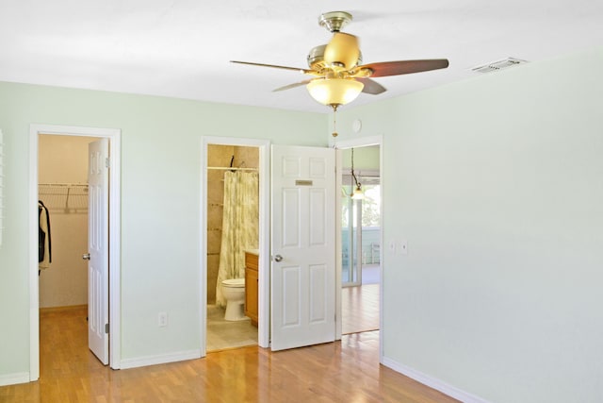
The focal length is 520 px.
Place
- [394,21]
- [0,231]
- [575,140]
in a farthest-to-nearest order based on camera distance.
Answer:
[0,231], [575,140], [394,21]

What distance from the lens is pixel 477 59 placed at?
3.32m

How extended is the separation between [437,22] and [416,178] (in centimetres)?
183

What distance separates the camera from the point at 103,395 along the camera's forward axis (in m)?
3.83

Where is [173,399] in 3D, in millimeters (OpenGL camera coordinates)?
(-932, -1445, -3779)

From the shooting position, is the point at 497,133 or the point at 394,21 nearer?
the point at 394,21

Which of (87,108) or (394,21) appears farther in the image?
(87,108)

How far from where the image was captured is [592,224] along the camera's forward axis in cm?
301

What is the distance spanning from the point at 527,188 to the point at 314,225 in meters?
2.30

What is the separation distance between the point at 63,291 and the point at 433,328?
15.8ft

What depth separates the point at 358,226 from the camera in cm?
884

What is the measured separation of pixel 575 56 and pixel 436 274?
1.84 meters

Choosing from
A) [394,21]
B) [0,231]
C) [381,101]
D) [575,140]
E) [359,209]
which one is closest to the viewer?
[394,21]

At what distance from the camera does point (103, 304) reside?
456 centimetres

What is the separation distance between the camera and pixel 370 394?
3.90 meters

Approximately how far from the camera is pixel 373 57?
3301 mm

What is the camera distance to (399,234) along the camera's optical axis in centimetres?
448

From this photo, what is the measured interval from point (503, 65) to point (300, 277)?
2.75 meters

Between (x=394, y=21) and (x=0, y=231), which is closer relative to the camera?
(x=394, y=21)

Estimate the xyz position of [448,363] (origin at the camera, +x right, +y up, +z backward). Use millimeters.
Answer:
(1130, -1242, -3965)

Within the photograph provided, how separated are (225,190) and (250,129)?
1775 millimetres

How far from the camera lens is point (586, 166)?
3.04m

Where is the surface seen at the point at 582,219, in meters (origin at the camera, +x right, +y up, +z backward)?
(1.66, -0.11, -3.06)
